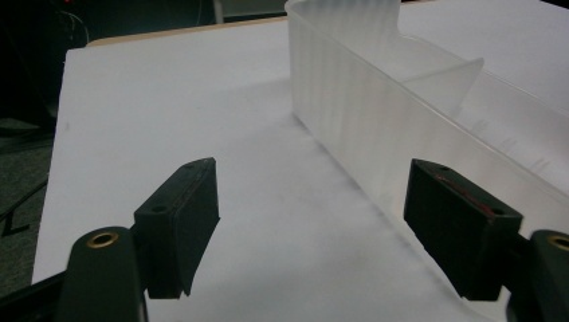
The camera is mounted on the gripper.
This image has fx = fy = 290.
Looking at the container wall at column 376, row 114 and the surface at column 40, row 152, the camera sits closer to the container wall at column 376, row 114.
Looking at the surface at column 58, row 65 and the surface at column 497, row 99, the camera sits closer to the surface at column 497, row 99.
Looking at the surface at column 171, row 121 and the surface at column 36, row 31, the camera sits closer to the surface at column 171, row 121.
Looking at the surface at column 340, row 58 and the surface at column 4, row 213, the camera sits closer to the surface at column 340, row 58.
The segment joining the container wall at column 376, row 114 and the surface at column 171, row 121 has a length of 7.1 in.
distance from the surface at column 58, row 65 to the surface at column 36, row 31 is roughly 5.7 in
